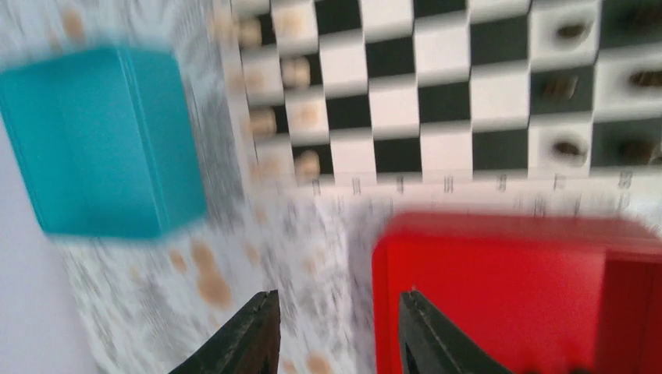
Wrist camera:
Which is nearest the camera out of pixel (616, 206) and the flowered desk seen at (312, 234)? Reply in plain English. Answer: Measured from the camera, the closer of pixel (616, 206) and the flowered desk seen at (312, 234) is pixel (616, 206).
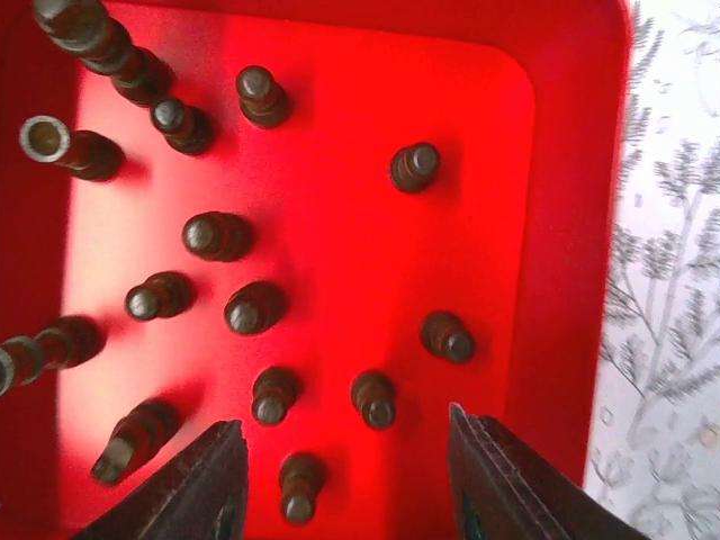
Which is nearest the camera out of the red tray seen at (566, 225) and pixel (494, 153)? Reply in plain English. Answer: Measured from the camera, the closer of the red tray seen at (566, 225) and pixel (494, 153) is the red tray seen at (566, 225).
